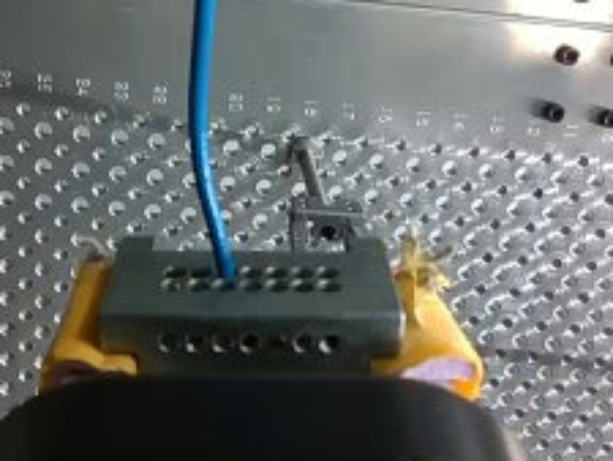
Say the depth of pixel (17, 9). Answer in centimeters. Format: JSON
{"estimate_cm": 40.3}
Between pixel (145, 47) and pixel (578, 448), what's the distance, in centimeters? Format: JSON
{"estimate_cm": 36.0}
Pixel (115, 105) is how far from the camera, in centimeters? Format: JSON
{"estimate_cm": 42.4}
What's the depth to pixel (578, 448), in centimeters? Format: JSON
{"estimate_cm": 52.7}
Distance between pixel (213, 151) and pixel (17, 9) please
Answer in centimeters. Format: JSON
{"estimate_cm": 12.2}
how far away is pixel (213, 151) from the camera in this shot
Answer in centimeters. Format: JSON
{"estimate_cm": 43.9}
